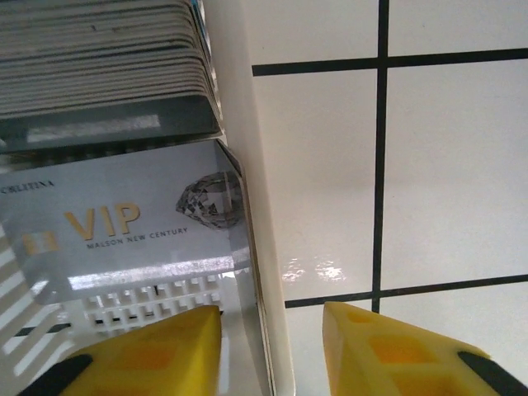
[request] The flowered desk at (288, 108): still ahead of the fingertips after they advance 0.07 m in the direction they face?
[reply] I can't tell, because I don't see any flowered desk.
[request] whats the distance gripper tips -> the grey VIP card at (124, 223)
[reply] 0.071 m in a straight line.
